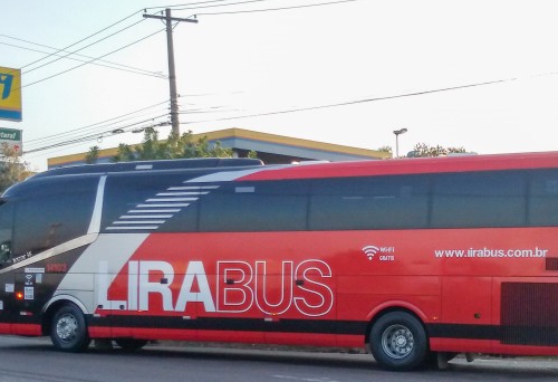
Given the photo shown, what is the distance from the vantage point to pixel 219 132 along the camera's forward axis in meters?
40.9

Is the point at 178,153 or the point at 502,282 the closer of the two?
the point at 502,282

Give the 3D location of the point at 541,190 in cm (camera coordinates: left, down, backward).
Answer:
(-411, -1, -1450)

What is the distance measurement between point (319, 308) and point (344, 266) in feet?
2.92

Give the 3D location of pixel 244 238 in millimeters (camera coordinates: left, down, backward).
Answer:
(623, 867, -16955)

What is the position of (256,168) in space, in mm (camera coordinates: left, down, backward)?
(428, -428, -17327)

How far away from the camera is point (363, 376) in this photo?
14.6 metres

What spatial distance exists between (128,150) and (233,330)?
13992mm

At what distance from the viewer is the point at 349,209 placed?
16080mm

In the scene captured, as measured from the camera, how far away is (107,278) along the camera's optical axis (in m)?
18.4

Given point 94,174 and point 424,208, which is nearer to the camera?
point 424,208

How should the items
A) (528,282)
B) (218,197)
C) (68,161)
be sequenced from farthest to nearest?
(68,161)
(218,197)
(528,282)

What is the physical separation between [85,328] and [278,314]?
4410 mm

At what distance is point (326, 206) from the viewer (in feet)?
53.4

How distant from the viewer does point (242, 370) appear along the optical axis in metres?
15.5

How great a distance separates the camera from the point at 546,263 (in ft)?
47.1

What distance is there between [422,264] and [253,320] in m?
3.42

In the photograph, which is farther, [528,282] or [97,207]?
[97,207]

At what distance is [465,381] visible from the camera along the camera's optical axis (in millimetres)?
14120

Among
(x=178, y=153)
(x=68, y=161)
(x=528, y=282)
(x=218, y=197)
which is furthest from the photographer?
(x=68, y=161)

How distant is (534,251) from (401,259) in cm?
220

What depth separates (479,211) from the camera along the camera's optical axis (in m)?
15.0

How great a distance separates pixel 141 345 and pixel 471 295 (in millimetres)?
8330
